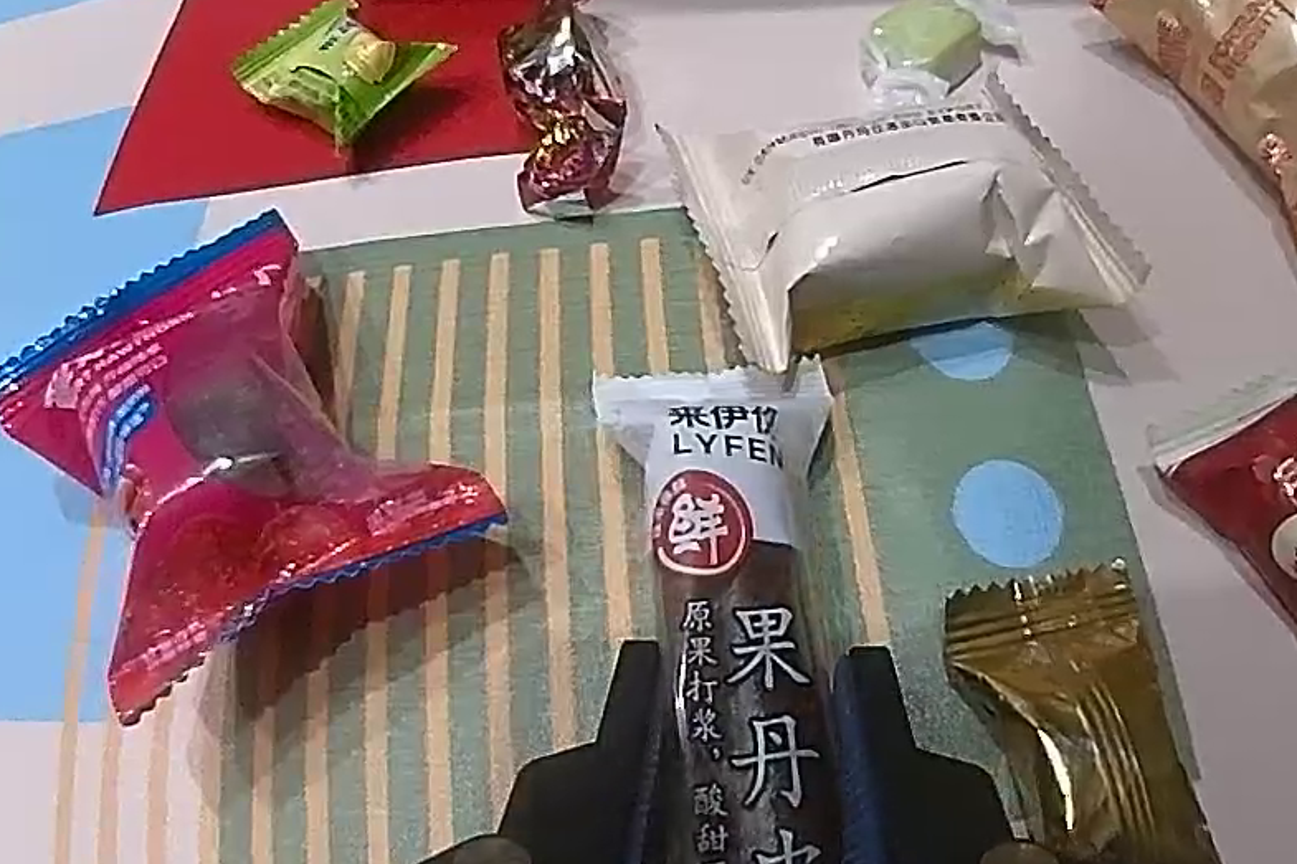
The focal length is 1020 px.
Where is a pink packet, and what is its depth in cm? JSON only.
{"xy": [222, 453], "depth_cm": 11.4}
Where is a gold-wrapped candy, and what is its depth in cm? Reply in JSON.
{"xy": [1081, 750], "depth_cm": 11.6}
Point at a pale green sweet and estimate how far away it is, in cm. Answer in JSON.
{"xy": [932, 32], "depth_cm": 18.5}
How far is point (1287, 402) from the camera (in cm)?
13.5
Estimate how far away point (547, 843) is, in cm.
8.4
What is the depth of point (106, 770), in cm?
11.8
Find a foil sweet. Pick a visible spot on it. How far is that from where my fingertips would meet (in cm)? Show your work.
Where the fingertips would meet: at (751, 682), depth ≈ 13.1 cm
Foil sweet: at (569, 106), depth ≈ 16.8 cm
Forward = object depth - fingertip depth = 16.8 - 13.1 = 3.7 cm
Right of the fingertips ≈ -3.2 cm
Down from the fingertips ≈ -8.9 cm
Straight-line distance = √(forward² + right² + down²) = √(3.7² + (-3.2)² + (-8.9)²) = 10.2 cm
